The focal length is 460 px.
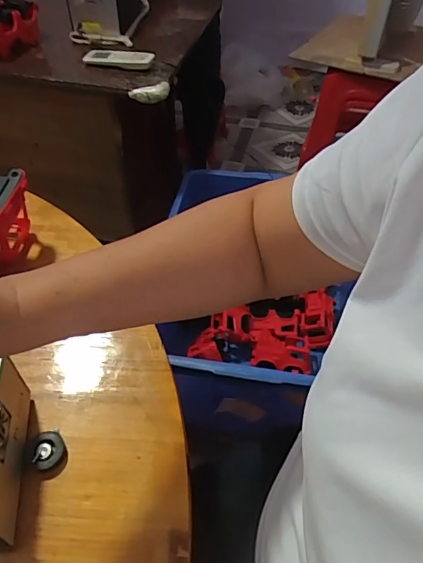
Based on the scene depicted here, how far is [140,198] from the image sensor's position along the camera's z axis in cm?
181.3

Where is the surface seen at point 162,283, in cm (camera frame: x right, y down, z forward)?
(-3.3, 0.1, 30.7)

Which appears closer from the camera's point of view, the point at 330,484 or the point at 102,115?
the point at 330,484

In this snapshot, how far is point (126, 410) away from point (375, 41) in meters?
1.394

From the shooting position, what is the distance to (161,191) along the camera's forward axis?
1.870 meters

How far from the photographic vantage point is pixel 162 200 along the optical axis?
6.253ft

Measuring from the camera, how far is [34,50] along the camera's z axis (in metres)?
1.121

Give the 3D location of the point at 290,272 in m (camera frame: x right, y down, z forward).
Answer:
(0.059, -0.007, 0.343)

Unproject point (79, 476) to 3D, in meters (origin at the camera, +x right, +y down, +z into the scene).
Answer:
(-0.107, 0.158, 0.376)

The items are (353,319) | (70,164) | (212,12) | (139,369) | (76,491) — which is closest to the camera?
(353,319)

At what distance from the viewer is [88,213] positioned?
4.551 feet

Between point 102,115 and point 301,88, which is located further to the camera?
point 301,88

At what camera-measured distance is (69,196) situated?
1.342 metres

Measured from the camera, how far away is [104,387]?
42.7 cm

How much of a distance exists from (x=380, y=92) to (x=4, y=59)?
106.0 centimetres

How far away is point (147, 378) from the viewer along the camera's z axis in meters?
0.433

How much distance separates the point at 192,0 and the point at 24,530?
54.40 inches

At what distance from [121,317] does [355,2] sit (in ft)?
7.526

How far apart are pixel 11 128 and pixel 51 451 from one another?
3.456 feet

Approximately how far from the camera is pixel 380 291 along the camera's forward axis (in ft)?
0.719

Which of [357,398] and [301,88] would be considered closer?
[357,398]

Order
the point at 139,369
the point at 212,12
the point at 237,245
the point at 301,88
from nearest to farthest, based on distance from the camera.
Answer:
the point at 237,245 < the point at 139,369 < the point at 212,12 < the point at 301,88

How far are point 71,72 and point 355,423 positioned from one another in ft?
3.391
